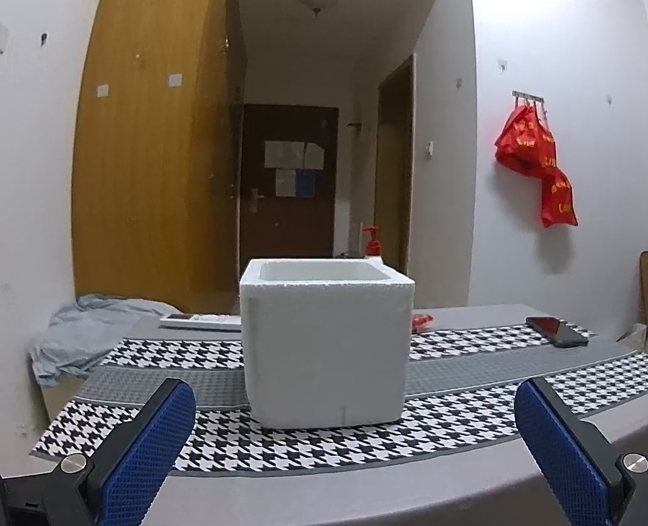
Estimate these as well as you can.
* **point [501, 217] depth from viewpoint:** 167.4 cm
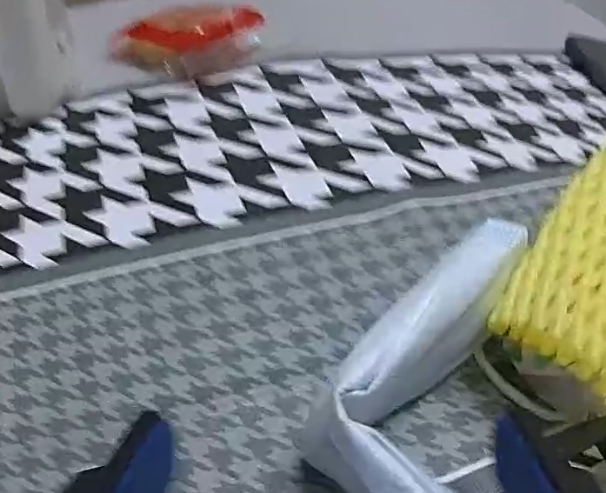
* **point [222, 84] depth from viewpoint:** 27.5 cm
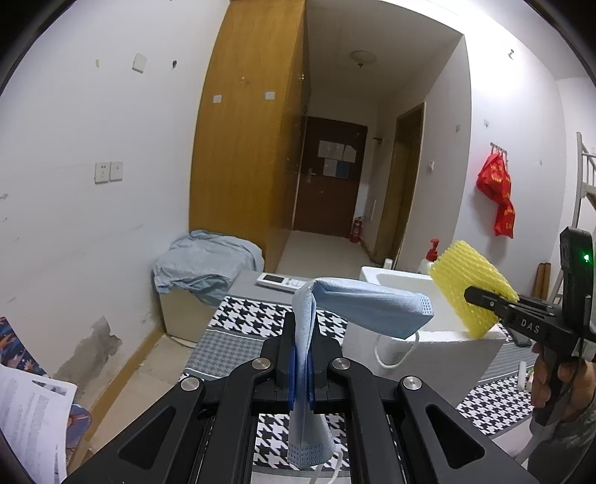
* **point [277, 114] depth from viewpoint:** 122.5 cm
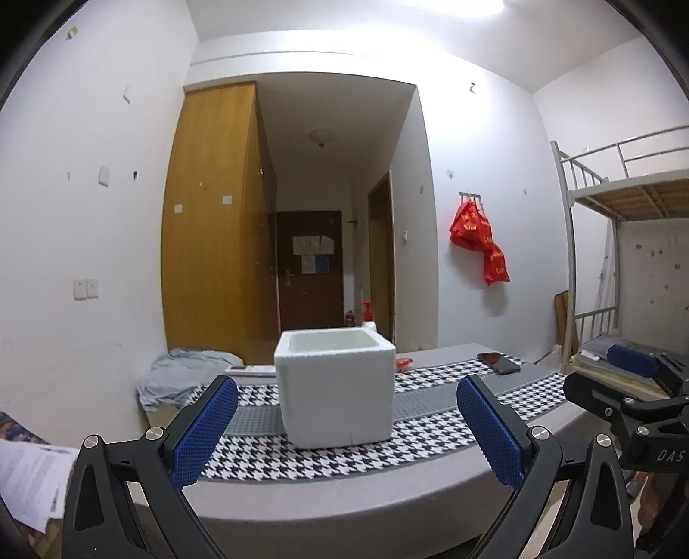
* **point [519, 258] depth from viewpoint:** 180.1 cm
